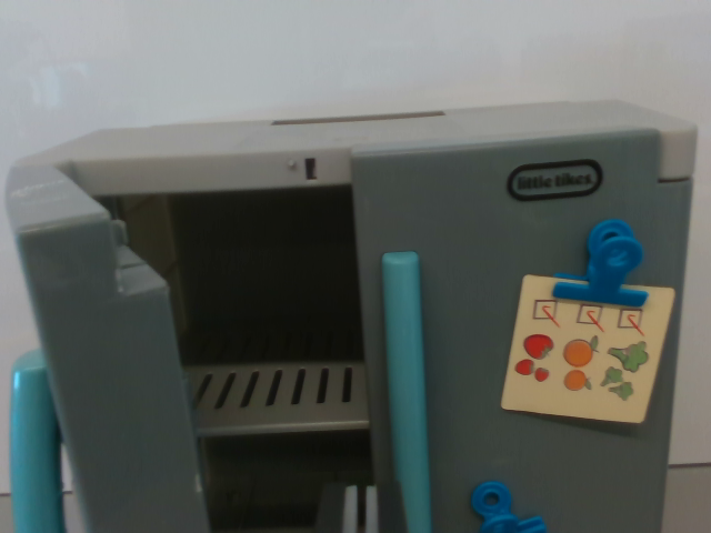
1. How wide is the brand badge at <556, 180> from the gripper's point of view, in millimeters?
16 mm.
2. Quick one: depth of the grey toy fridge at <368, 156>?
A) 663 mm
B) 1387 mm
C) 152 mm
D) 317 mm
D) 317 mm
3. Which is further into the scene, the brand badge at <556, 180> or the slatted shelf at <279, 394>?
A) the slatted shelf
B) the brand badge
A) the slatted shelf
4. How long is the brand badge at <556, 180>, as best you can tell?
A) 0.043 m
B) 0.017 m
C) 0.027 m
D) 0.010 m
A) 0.043 m
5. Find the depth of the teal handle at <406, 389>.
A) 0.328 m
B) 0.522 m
A) 0.328 m
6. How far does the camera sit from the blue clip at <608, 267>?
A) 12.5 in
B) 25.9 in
A) 12.5 in
